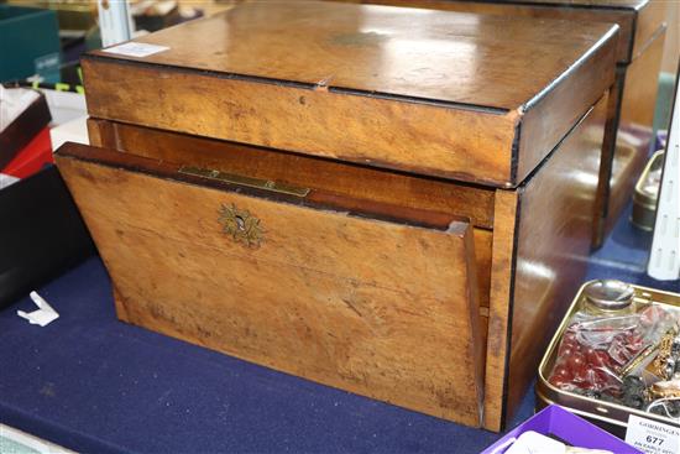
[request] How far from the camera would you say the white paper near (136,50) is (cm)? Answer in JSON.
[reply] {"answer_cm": 96}
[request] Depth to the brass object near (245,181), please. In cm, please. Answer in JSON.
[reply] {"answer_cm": 90}
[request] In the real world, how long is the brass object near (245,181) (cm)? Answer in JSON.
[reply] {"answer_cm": 9}
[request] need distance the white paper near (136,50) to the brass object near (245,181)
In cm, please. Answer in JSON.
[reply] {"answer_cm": 15}
